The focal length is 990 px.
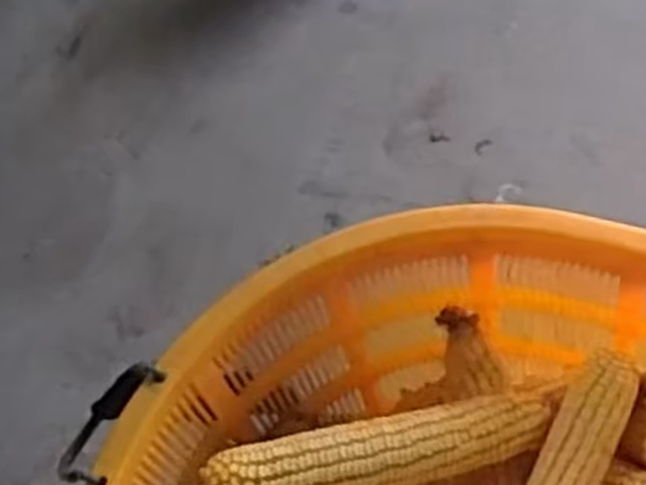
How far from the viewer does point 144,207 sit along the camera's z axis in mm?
1161

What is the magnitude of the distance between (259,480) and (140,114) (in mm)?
683

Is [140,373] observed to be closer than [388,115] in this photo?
Yes

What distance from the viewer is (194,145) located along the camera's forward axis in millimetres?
1194

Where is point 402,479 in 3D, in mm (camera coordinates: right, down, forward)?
(54, 157, 672)

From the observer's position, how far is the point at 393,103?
1.169 metres

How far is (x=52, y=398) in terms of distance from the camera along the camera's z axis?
104.4 centimetres

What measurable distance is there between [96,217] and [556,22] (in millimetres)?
620

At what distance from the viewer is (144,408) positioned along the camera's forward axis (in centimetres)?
64.4

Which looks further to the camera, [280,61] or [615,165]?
[280,61]

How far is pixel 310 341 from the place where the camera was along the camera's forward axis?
72.5cm

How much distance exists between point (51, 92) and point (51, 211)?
0.182 meters

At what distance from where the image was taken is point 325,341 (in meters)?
0.731

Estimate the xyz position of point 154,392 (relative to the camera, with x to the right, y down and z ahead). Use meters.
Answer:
(-0.106, 0.094, 0.648)

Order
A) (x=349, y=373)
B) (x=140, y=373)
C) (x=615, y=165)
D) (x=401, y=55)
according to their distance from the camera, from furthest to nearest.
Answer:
(x=401, y=55) > (x=615, y=165) > (x=349, y=373) > (x=140, y=373)

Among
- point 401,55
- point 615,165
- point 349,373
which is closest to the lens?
point 349,373

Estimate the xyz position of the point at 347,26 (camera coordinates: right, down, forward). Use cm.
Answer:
(3.1, -27.3, 124.2)

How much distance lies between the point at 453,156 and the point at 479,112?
0.073 m

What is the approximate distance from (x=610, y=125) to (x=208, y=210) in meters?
0.469

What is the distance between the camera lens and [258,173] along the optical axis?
3.768 feet

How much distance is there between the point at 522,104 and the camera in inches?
45.57

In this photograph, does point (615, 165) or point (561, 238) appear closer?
point (561, 238)

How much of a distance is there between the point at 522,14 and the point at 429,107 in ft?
0.694
